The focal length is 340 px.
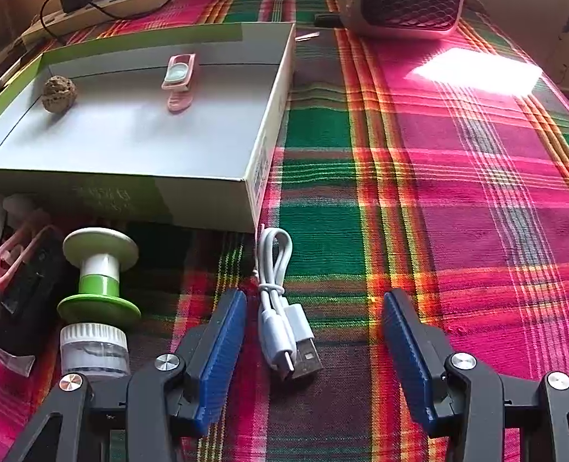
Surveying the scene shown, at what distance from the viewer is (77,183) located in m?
0.13

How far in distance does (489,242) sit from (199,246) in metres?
0.13

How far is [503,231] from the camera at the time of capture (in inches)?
5.57

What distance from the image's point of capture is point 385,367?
4.46 inches

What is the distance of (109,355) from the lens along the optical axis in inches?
3.95

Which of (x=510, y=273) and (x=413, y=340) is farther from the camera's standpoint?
(x=510, y=273)

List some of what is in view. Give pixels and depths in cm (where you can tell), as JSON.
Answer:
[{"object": "shallow open box", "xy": [111, 190], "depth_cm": 13.3}, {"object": "walnut", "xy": [59, 94], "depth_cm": 19.8}, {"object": "pink clip", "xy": [180, 80], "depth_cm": 18.5}, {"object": "pink carabiner", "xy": [18, 253]}, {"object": "white USB cable", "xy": [284, 305]}, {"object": "green-and-white spool", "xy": [100, 278], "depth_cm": 11.3}]

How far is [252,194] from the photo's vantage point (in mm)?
133

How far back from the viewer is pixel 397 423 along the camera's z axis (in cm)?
10.1

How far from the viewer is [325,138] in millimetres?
182

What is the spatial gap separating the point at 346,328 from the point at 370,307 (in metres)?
0.01

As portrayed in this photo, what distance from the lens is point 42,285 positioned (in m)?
0.12

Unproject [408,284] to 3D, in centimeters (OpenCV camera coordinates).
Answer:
(5.0, 2.2, 13.1)

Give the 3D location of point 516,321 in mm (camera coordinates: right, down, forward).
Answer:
(98, 41, 116)

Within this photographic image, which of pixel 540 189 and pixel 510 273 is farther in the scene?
pixel 540 189

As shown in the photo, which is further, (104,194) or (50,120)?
(50,120)

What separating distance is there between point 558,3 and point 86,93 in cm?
69.9

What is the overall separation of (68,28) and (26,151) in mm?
296
